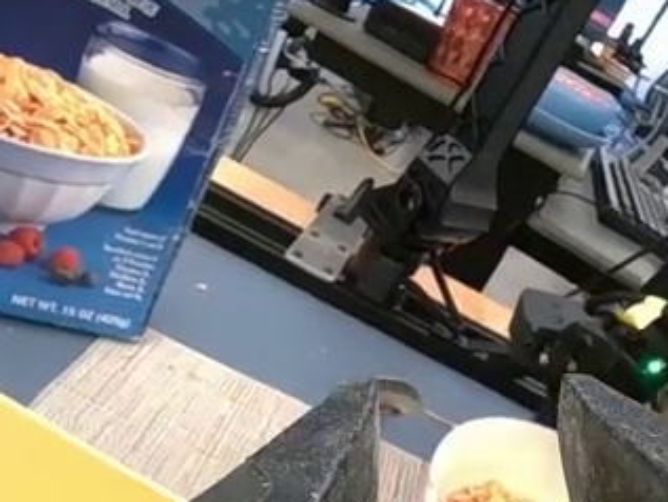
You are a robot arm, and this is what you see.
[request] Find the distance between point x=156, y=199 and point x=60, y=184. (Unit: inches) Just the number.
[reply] 2.1
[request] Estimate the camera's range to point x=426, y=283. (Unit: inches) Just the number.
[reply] 27.2
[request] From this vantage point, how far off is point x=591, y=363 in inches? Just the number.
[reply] 16.4
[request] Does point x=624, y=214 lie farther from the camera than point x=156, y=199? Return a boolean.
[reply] True
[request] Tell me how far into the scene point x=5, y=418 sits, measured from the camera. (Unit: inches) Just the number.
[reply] 11.5
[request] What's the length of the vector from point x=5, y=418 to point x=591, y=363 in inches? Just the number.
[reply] 12.7
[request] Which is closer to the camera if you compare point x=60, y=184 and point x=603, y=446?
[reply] point x=603, y=446
